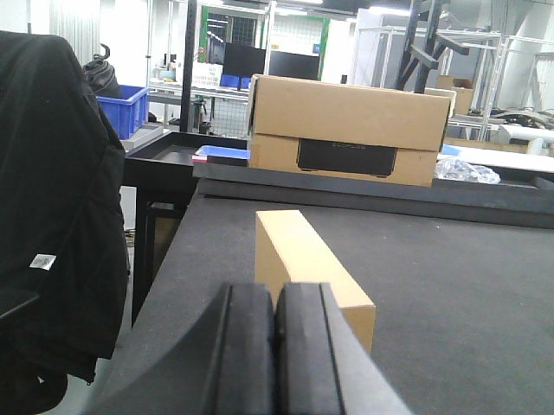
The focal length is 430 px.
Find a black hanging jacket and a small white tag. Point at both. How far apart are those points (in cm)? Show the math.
Black hanging jacket: at (53, 199), depth ~ 85.4 cm
Small white tag: at (41, 260), depth ~ 83.6 cm
Gap in the image plane ~ 11.9 cm
Depth gap = 85.4 - 83.6 = 1.8 cm
Straight-line distance = sqrt(gap in the image plane**2 + depth gap**2) = sqrt(11.9**2 + 1.8**2) = 12.0 cm
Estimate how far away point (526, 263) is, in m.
0.849
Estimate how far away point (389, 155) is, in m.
1.052
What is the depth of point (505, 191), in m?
1.069
